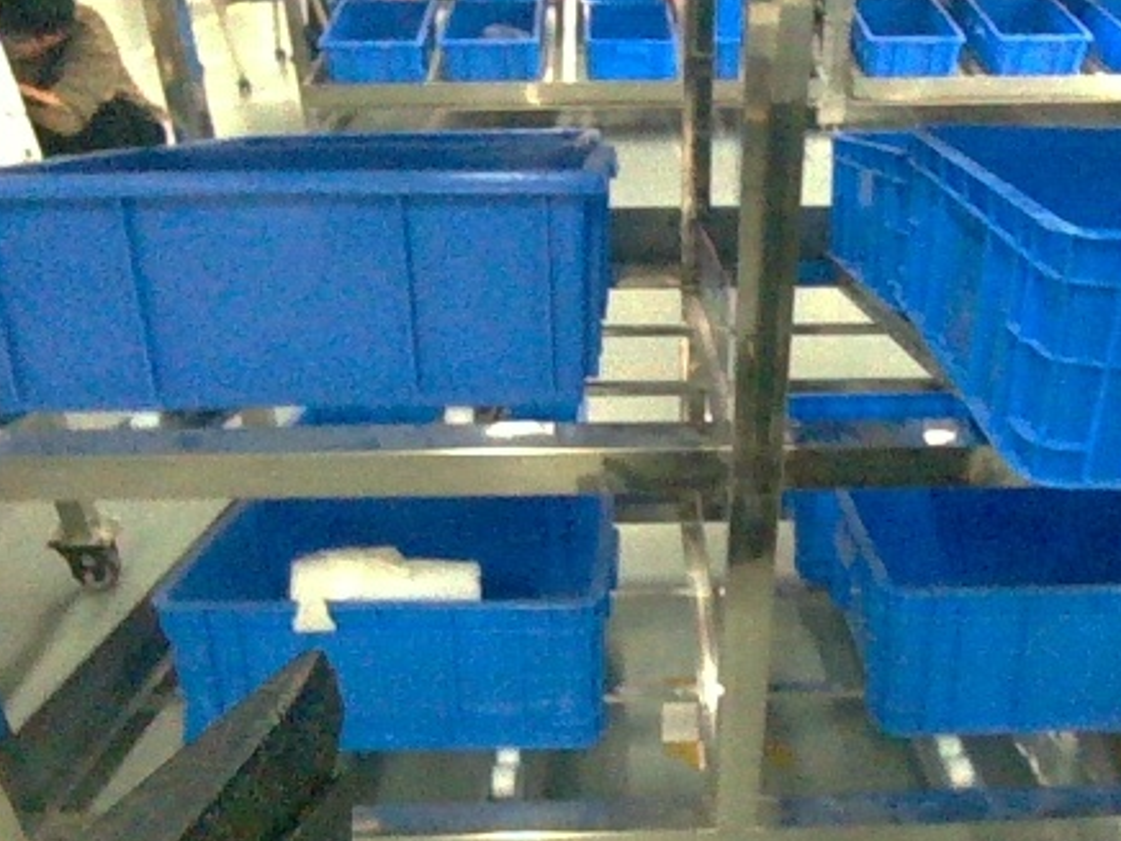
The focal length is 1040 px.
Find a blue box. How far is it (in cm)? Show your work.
Position in the image: (494, 672)
Edge pixels: (163, 628), (605, 621)
Apparent size = sqrt((605 - 163)^2 + (628 - 621)^2) = 442 px
True size: about 41.5 cm
Depth = focal length * true size / apparent size = 1040 * 41.5 / 442 = 97.6 cm
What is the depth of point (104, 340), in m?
0.75
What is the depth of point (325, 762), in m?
0.10
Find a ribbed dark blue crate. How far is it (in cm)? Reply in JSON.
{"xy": [1009, 610], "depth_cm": 99.8}
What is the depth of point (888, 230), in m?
1.02
